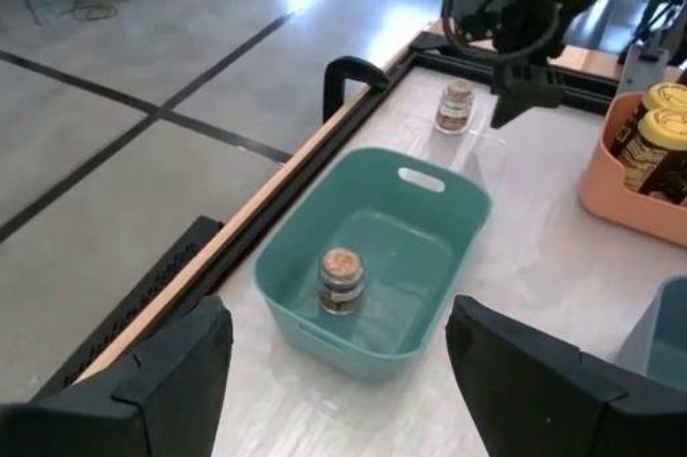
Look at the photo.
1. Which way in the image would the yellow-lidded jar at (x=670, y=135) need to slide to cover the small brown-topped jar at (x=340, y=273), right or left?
left
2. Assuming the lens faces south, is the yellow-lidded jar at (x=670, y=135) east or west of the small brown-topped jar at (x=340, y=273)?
west
